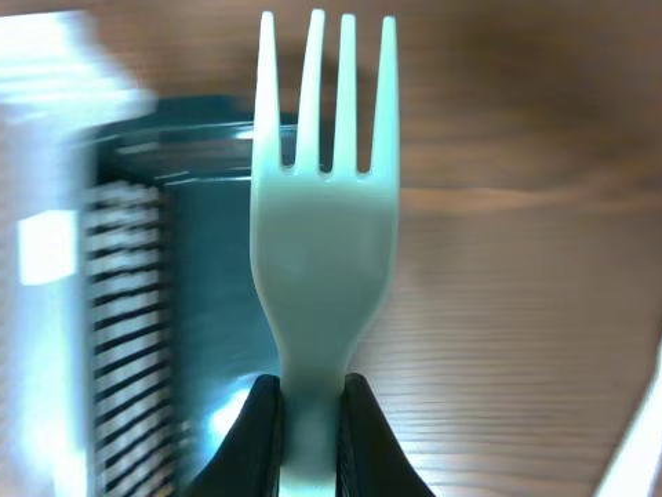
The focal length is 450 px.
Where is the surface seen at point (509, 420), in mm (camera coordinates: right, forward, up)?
(108, 277, -105)

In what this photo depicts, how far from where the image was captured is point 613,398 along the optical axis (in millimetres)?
271

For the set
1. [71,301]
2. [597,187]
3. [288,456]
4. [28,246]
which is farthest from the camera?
[28,246]

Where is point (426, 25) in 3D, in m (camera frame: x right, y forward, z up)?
(0.059, 0.276, 0.137)

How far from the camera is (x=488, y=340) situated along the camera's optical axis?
277 millimetres

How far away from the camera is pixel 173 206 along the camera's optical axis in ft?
0.932

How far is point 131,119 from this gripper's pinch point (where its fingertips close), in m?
0.173

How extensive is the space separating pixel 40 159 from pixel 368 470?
13.06 inches

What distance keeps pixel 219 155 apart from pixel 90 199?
0.237 ft

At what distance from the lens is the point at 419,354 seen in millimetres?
281

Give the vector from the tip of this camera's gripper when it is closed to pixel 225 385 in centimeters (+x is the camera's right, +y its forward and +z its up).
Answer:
(-6.4, 19.3, -5.5)

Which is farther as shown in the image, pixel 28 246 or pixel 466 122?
pixel 28 246

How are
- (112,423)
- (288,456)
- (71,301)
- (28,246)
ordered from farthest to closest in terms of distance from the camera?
(28,246) > (112,423) > (71,301) > (288,456)

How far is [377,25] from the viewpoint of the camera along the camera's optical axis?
27.9 centimetres

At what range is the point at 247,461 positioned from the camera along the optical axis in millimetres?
63

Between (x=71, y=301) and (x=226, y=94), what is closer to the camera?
(x=71, y=301)

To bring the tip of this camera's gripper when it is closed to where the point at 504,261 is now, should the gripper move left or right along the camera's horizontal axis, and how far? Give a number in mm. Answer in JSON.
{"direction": "right", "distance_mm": 109}

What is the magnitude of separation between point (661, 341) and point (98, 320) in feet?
1.026

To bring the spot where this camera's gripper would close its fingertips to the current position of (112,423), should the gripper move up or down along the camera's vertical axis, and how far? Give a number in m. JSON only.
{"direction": "down", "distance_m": 0.057}

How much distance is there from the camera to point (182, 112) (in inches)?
8.02

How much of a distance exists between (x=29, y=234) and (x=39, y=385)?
0.108 m

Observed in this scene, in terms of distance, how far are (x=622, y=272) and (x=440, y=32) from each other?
180 millimetres

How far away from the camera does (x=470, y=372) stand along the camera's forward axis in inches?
10.97

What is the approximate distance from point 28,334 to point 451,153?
0.313 meters

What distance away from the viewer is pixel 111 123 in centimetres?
21.0

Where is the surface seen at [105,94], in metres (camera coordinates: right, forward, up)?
(-0.146, 0.281, 0.100)
